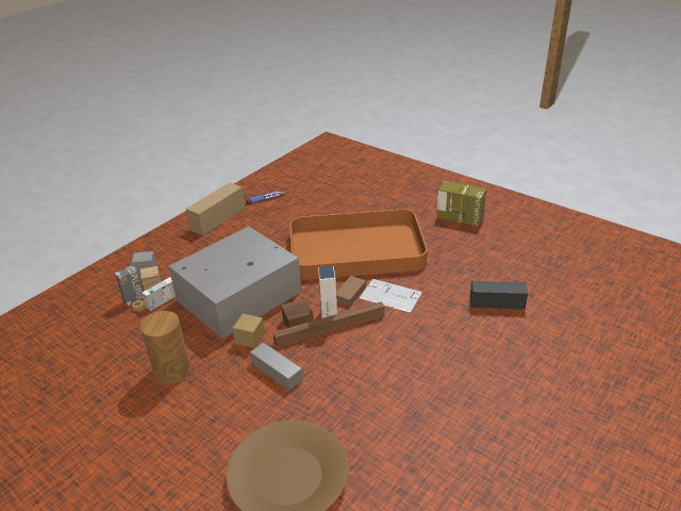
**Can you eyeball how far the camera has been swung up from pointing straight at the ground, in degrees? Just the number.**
54

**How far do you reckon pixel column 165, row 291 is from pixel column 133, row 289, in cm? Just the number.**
5

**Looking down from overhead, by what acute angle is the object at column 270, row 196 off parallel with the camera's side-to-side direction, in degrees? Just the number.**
24

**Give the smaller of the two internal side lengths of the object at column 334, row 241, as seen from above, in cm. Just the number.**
14

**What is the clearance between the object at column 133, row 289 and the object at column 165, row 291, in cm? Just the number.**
2

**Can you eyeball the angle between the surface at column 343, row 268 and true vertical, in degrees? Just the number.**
1

